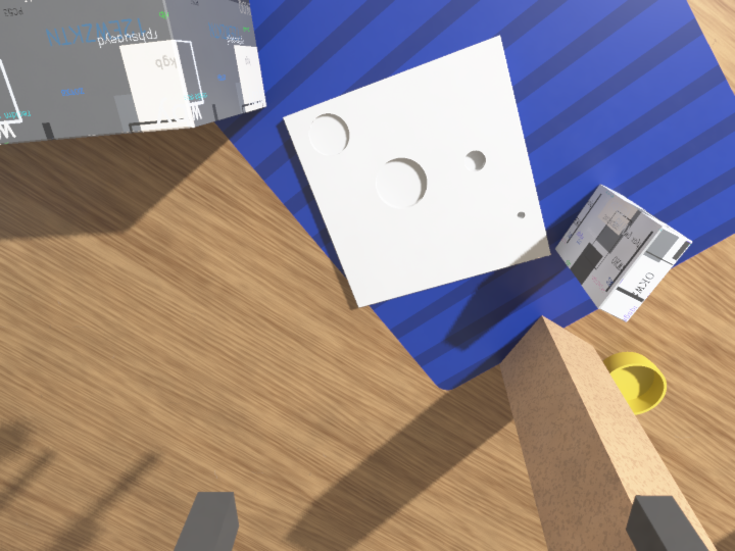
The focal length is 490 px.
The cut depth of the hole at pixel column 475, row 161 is 8 mm.
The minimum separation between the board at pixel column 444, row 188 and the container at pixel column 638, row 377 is 109 mm.
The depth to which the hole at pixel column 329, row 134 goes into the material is 4 mm.
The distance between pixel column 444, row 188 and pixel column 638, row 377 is 229 mm.
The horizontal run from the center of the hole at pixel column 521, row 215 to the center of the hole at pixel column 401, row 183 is 90 mm.
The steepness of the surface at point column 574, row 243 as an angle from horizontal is 90 deg.
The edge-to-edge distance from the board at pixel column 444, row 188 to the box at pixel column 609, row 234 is 5 mm.
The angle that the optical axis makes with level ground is 66 deg.
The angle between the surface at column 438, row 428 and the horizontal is 0 deg.
